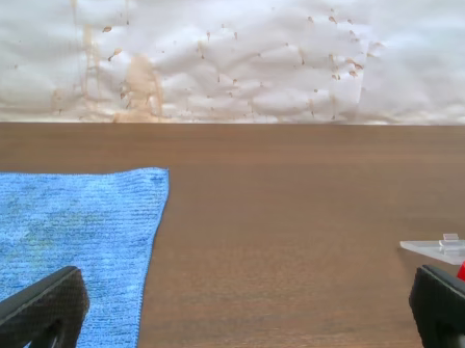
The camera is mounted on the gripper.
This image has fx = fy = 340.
Input: Does the cloth at (8,226) lie closer than 800 millimetres to the tips of the claw?
A: Yes
B: No
Output: A
